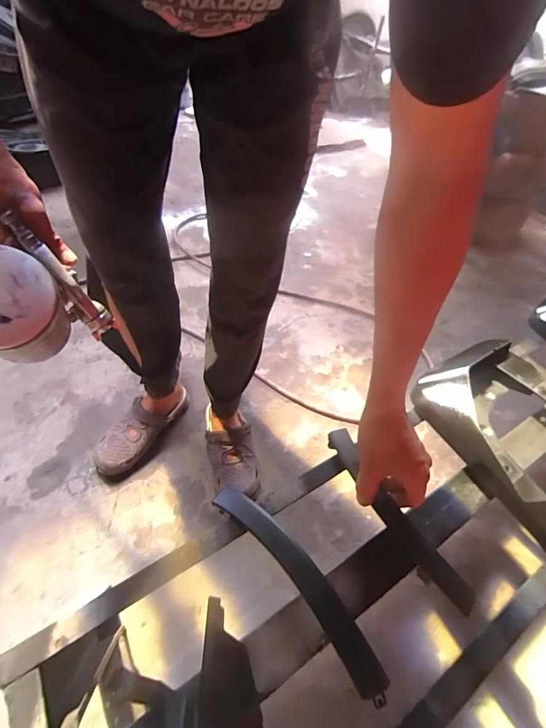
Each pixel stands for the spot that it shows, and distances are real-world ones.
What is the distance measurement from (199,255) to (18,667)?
121.6 centimetres

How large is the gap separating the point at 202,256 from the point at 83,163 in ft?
2.836

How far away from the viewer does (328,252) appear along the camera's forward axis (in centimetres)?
140.6

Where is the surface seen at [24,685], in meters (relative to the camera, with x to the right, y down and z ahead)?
(-0.221, 0.286, 0.308)

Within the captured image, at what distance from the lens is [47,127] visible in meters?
0.448

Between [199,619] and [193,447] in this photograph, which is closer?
[199,619]

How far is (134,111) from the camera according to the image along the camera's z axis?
0.455m

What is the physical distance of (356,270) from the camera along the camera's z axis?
1.354 m

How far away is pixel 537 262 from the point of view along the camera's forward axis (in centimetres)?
164.8

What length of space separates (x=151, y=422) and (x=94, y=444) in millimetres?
131

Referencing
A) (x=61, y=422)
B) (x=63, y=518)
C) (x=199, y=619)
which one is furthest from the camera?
(x=61, y=422)

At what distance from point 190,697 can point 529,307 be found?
175.9 cm

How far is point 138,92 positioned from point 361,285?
1004mm

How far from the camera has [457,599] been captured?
14.58 inches

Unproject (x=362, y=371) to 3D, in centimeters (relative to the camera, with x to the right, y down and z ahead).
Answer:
(26.4, 2.1, 102.4)

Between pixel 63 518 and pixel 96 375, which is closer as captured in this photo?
pixel 63 518

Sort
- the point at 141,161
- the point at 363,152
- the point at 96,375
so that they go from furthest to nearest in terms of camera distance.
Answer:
the point at 363,152 → the point at 96,375 → the point at 141,161

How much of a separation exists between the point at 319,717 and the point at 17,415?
87.8 centimetres

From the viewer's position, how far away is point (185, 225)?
4.828 feet

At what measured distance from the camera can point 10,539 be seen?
672 millimetres

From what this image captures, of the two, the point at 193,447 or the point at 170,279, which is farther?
the point at 193,447

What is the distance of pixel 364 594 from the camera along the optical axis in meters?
0.374

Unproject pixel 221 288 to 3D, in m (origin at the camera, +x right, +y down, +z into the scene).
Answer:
(-0.087, -0.128, 0.587)
